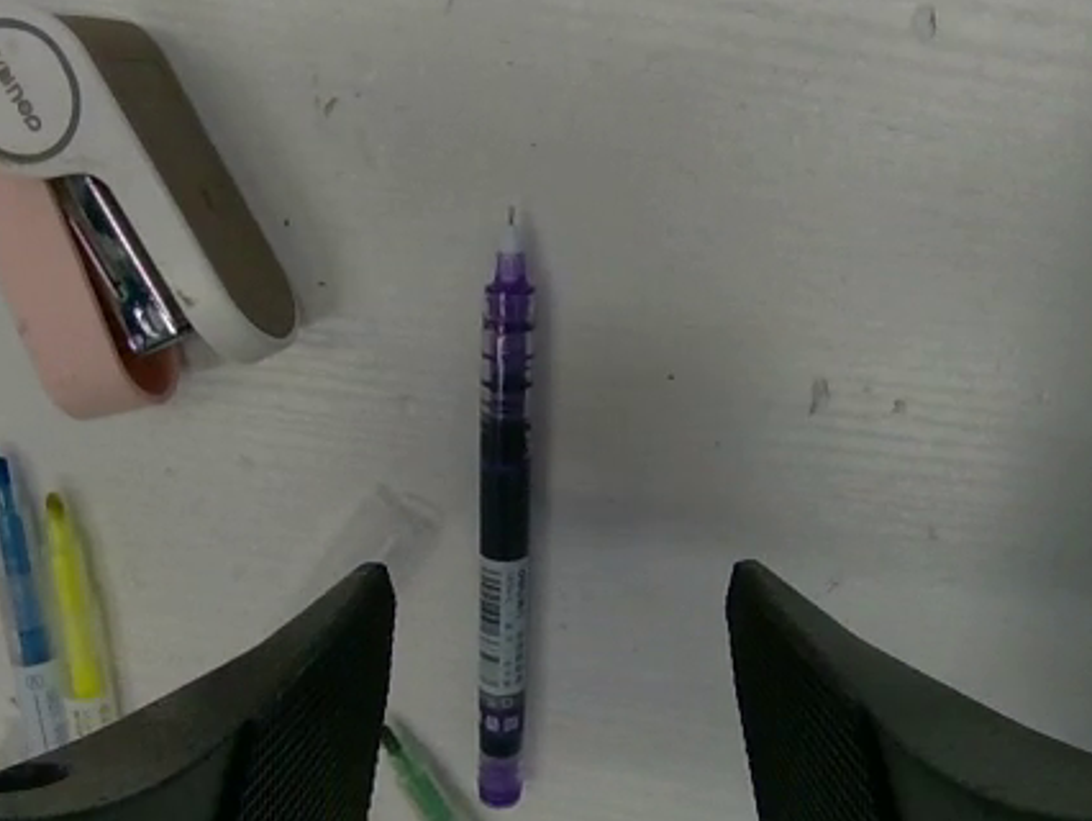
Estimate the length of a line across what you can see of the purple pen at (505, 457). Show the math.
Physical size ≈ 12.2 cm
Opposite edges: (503, 806), (508, 211)
Size in the image = √((508 - 503)² + (806 - 211)²) = 595 px
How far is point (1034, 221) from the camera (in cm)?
17.4
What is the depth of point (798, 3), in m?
0.17
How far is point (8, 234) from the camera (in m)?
0.16
